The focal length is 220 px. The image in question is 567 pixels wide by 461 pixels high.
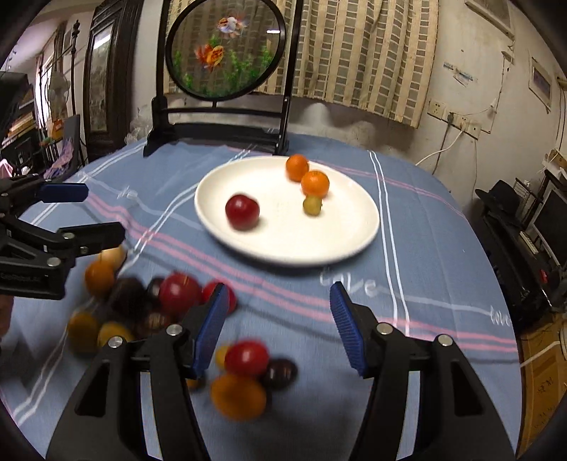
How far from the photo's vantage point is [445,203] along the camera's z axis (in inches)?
14.84

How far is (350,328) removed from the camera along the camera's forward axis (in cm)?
8.2

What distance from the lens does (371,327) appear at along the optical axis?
0.078 metres

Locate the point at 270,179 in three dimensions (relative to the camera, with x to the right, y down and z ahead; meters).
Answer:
(-0.017, -0.091, 0.374)

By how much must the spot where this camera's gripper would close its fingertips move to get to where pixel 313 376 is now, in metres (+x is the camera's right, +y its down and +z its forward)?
(0.025, 0.080, 0.015)

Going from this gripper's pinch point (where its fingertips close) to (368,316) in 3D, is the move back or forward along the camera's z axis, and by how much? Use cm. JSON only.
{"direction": "back", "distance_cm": 4.5}

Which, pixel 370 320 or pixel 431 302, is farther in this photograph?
pixel 431 302

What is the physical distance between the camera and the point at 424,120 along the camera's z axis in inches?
31.24

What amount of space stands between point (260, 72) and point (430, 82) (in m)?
0.901

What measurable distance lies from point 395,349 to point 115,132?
68.64 inches

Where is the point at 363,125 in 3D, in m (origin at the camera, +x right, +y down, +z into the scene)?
(0.406, -0.519, 0.930)

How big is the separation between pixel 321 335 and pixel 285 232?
0.460 feet

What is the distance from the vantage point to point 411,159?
36.57 inches

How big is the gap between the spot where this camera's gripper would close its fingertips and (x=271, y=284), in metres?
0.087

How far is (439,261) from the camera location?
0.245 m

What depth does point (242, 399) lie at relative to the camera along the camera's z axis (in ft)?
0.349

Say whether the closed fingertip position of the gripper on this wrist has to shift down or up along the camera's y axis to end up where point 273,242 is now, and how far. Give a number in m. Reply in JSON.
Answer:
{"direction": "up", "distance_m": 0.024}

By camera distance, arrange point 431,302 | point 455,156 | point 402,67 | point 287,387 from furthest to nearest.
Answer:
point 455,156, point 402,67, point 431,302, point 287,387

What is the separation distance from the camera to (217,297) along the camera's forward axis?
0.332 ft

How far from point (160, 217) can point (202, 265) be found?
0.114 meters

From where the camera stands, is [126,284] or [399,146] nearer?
[126,284]

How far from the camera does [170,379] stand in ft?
0.158

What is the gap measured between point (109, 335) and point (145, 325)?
3.5cm

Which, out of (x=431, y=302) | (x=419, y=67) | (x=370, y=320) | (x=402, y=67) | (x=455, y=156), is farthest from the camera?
(x=455, y=156)

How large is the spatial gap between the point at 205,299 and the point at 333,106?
105.3cm

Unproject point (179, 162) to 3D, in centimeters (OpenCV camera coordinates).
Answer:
(-21.2, -14.3, 40.8)

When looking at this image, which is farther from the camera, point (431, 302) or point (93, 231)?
point (431, 302)
